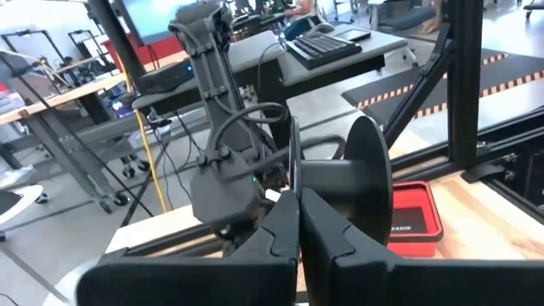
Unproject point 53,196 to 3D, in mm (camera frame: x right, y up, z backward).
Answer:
(-2424, -450, -2982)

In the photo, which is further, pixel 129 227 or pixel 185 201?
pixel 185 201

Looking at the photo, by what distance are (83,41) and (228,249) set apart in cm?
529.6

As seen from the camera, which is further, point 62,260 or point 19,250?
point 19,250

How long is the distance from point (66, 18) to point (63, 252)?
3.89 meters

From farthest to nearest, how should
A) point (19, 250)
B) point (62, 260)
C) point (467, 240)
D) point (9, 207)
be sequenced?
point (19, 250) > point (62, 260) > point (9, 207) > point (467, 240)

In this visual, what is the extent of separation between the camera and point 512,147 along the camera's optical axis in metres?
0.48

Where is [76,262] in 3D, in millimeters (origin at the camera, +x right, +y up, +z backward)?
(-1356, -729, -1862)

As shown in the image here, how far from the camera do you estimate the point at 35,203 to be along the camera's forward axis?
2972 mm

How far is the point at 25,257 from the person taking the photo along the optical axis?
2111 mm

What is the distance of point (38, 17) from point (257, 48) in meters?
4.76

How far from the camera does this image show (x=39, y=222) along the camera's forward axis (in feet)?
8.41

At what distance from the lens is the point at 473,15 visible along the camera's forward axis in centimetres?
36.4

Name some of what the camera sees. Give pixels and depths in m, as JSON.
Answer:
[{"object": "red box", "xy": [411, 223], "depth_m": 0.403}, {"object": "black spool", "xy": [366, 184], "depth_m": 0.123}]

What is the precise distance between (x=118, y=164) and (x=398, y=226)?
302.0cm

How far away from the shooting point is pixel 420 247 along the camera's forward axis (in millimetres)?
368

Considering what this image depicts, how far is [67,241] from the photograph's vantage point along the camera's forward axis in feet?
6.95

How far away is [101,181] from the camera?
2272 mm
